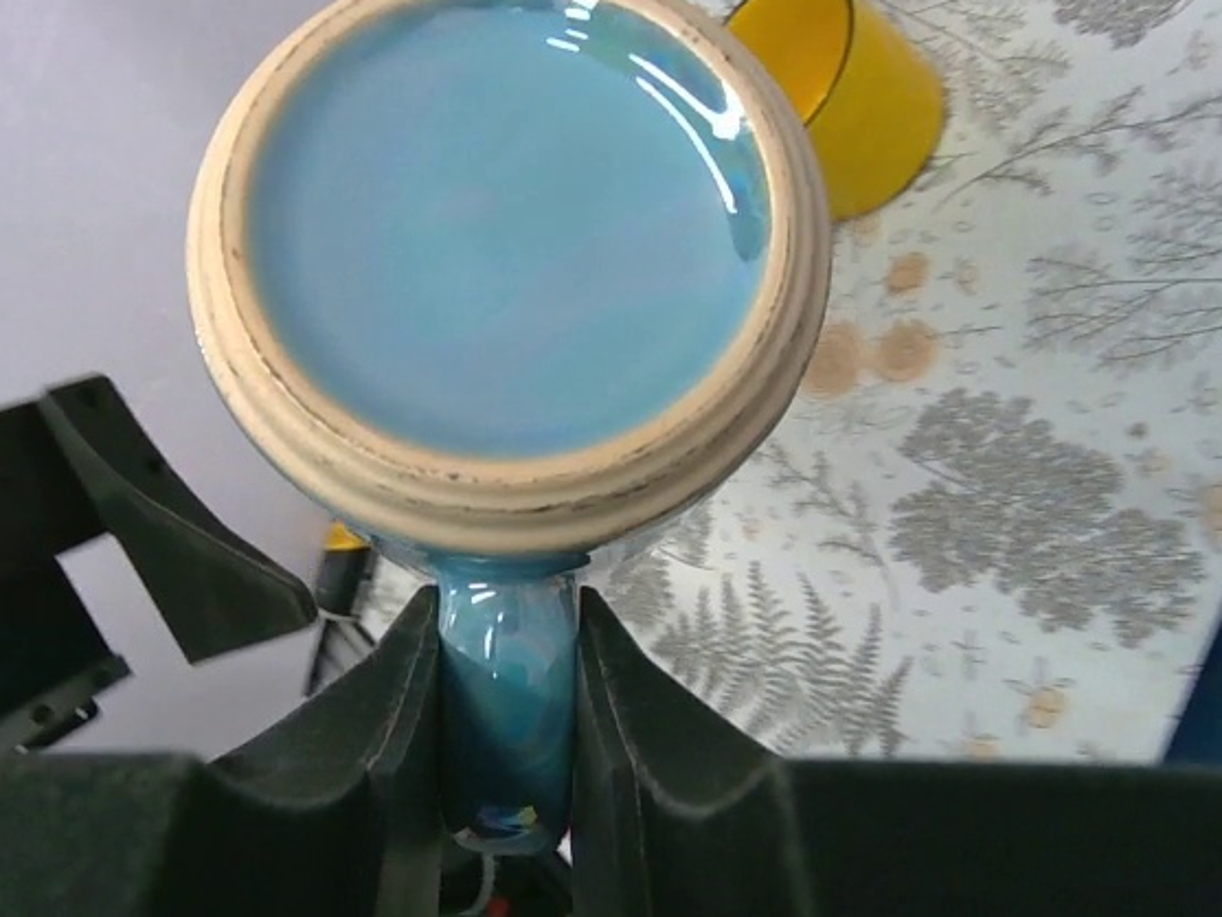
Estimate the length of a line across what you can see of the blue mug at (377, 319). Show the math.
True size ≈ 7.2 cm
Endpoints: (189, 221), (708, 492)
Apparent size = √((708 - 189)² + (492 - 221)²) = 585 px
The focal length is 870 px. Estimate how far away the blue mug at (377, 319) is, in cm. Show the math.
Depth = focal length · true size / apparent size = 870 · 7.2 / 585 = 10.7 cm
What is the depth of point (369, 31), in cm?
11.2
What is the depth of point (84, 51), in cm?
58.5
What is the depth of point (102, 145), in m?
0.608
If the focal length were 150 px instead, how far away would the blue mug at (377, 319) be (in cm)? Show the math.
Depth = focal length · true size / apparent size = 150 · 7.2 / 585 = 1.8 cm
